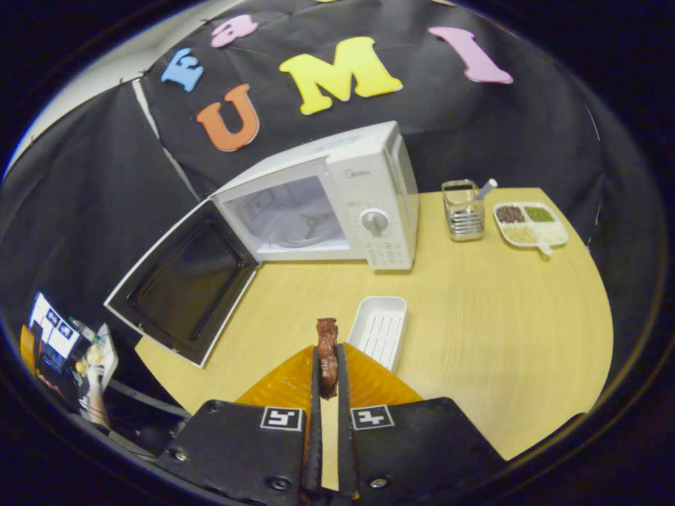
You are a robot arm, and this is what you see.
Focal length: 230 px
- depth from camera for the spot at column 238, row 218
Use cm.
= 52.2
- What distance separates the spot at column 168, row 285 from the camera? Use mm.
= 345
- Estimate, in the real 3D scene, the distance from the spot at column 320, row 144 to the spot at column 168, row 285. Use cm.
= 46.3
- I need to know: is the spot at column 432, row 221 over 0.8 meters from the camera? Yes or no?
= no
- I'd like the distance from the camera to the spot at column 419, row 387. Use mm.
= 228
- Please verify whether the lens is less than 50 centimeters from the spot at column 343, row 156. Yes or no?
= yes
